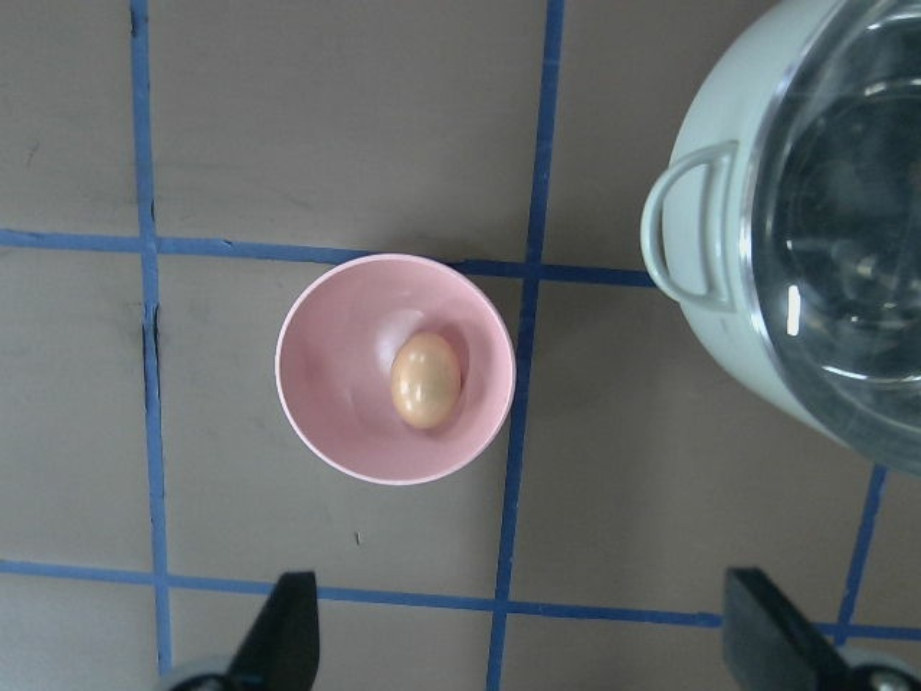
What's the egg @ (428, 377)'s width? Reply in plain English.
Close to 42 millimeters.
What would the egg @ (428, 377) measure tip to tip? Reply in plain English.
60 millimeters end to end.
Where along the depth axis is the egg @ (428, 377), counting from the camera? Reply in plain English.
It's 397 millimeters away.
